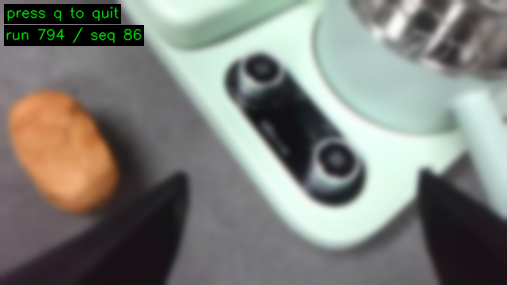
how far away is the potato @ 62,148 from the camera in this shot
roughly 29 cm
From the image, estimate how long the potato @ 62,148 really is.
roughly 9 cm
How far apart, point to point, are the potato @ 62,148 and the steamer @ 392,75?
roughly 22 cm
